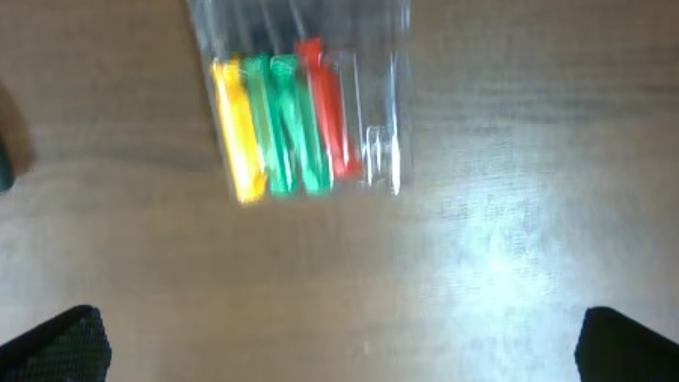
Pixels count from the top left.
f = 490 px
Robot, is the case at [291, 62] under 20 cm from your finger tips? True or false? True
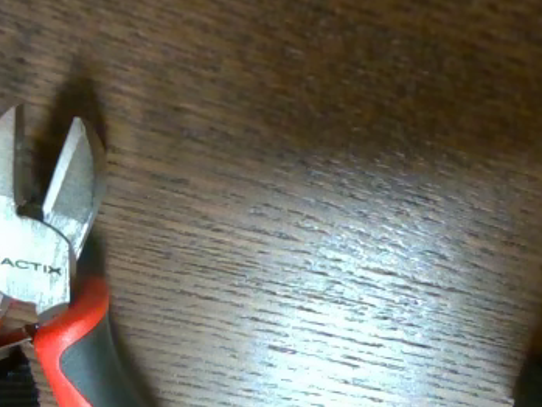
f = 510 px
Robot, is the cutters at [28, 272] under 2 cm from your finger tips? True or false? False
